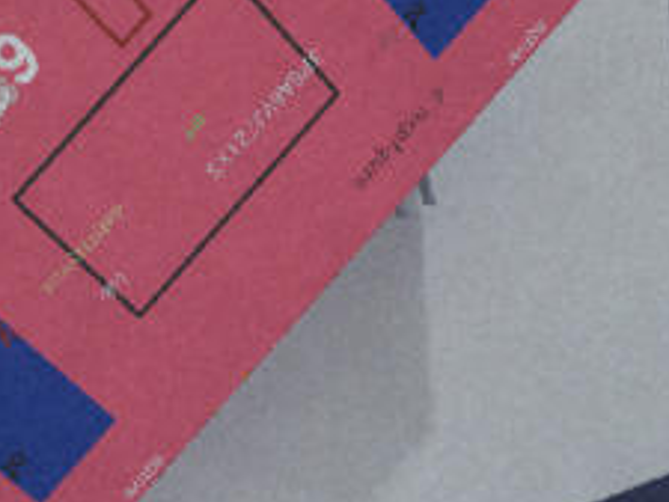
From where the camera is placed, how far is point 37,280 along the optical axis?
261 millimetres

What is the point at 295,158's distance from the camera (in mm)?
290

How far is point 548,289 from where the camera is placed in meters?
0.453

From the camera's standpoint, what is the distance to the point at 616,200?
462mm

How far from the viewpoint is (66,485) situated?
0.884ft

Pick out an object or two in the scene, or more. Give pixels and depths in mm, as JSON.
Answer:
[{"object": "box", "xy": [102, 197], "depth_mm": 267}]
